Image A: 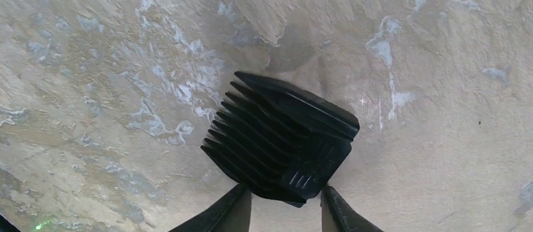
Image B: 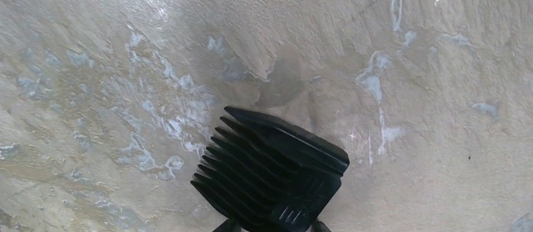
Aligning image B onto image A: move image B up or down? up
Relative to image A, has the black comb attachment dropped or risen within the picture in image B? dropped
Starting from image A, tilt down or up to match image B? up
